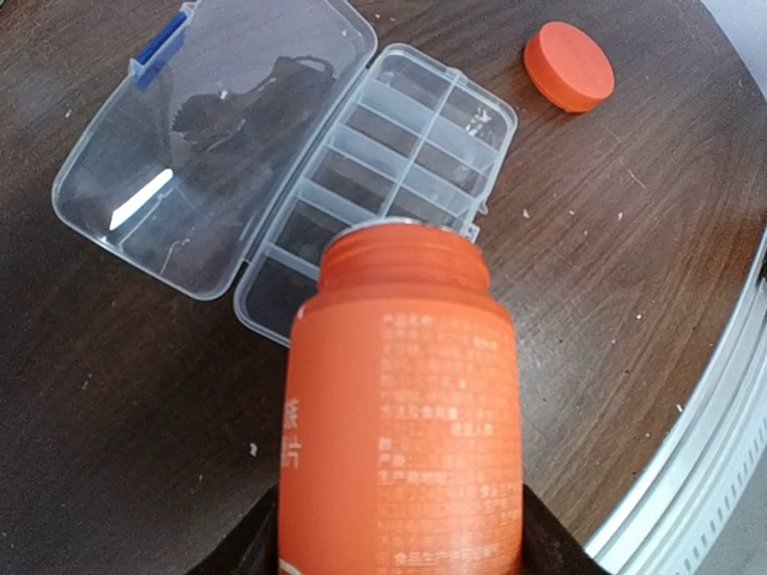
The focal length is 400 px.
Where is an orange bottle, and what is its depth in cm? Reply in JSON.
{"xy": [400, 478], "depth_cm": 5.9}
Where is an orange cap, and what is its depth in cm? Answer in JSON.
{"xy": [568, 66], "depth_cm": 17.1}
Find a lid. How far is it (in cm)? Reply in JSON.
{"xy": [174, 179], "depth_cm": 13.4}
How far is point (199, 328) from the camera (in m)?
0.133
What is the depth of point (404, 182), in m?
0.148
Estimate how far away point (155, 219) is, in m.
0.131
